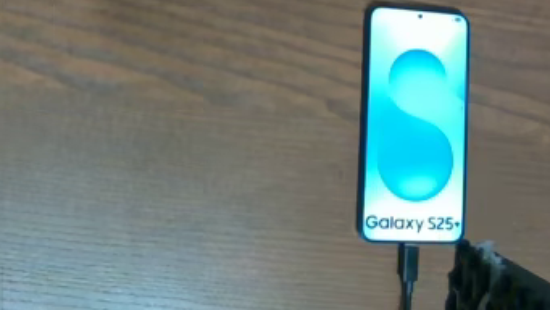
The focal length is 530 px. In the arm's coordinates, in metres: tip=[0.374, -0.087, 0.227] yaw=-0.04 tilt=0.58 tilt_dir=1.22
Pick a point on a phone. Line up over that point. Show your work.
Phone: pixel (413, 157)
Spot straight below the gripper: (131, 180)
Gap right in the picture ≈ 0.187 m
Gap up in the picture ≈ 0.014 m
Picture right, in the arm's axes = (cos(yaw), sin(yaw)) = (cos(-0.04), sin(-0.04)) = (0.999, -0.040)
Picture up, in the arm's axes = (-sin(yaw), cos(yaw)) = (0.040, 0.999)
Move = gap right * picture right + gap up * picture up = 0.187 * (0.999, -0.040) + 0.014 * (0.040, 0.999) = (0.187, 0.007) m
Goal = tip + move = (0.374, -0.087) + (0.187, 0.007) = (0.561, -0.080) m
Length of the move = sqrt(0.187^2 + 0.007^2) = 0.187 m
Lined up to begin with (within 0.02 m)? 0.187 >= 0.02, so no
